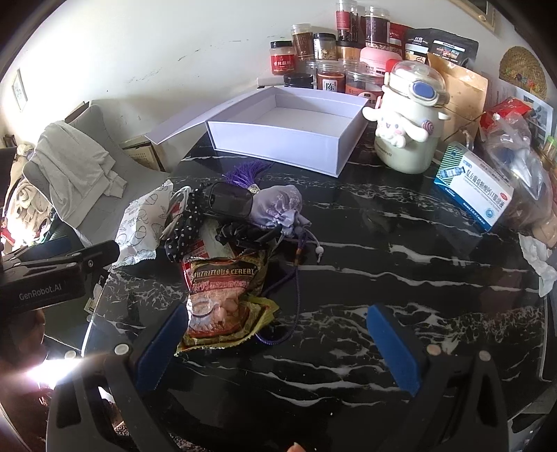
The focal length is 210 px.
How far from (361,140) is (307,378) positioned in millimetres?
369

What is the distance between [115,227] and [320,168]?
753mm

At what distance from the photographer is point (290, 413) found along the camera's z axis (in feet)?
0.412

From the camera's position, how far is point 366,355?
146 millimetres

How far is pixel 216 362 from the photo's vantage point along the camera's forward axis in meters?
0.155

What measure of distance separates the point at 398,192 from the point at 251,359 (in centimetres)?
26.5

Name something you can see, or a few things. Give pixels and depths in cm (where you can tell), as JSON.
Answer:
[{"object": "cereal bag", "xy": [223, 299], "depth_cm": 14.3}, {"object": "blue medicine box", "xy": [473, 195]}, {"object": "cream character bottle", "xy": [407, 129], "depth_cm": 19.5}]

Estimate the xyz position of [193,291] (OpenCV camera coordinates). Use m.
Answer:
(-0.064, 0.039, 0.153)

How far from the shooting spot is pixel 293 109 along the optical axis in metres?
0.431

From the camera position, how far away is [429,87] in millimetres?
148

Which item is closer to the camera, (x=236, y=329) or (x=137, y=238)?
(x=236, y=329)

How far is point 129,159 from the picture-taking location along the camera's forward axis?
73.4 centimetres

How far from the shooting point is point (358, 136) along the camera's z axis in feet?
1.053

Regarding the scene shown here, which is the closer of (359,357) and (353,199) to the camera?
(359,357)

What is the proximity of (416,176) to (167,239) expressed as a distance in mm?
350

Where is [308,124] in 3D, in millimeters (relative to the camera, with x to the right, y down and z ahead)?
(61, -227, 372)

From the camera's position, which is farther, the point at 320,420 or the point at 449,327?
the point at 449,327

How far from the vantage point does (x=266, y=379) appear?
0.145 metres
